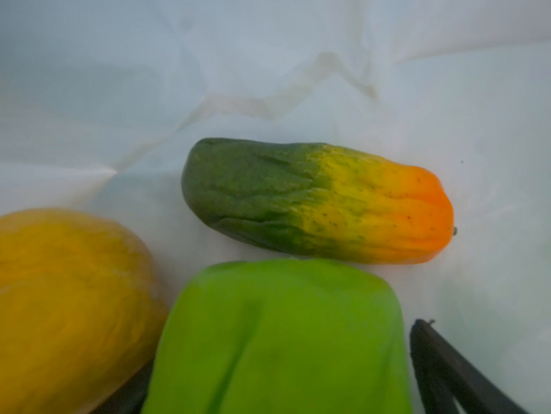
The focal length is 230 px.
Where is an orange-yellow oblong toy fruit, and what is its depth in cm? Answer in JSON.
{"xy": [318, 200], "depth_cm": 9.4}
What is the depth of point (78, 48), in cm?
20.2
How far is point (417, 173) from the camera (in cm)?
10.3
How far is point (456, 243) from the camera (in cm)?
12.7
